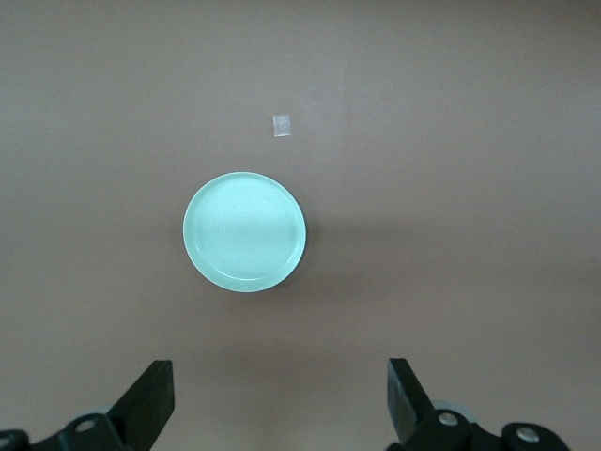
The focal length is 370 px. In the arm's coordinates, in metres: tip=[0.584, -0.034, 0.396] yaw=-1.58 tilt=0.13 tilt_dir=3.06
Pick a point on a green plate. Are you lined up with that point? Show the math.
Green plate: at (245, 232)
Spot straight below the gripper: (298, 213)
Error right in the picture ≈ -0.083 m
Error up in the picture ≈ -0.029 m
Picture right, in the arm's axes = (cos(yaw), sin(yaw)) = (cos(-1.58), sin(-1.58)) = (-0.009, -1.000)
Picture up, in the arm's axes = (-sin(yaw), cos(yaw)) = (1.000, -0.009)
Move = error right × picture right + error up × picture up = -0.083 × (-0.009, -1.000) + (-0.029) × (1.000, -0.009) = (-0.028, 0.083) m
New position = tip + move = (0.584, -0.034) + (-0.028, 0.083) = (0.556, 0.049) m
Distance to move = √((-0.028)² + 0.083²) = 0.088 m
Lined up (within 0.02 m)? 0.088 ≥ 0.02, so no
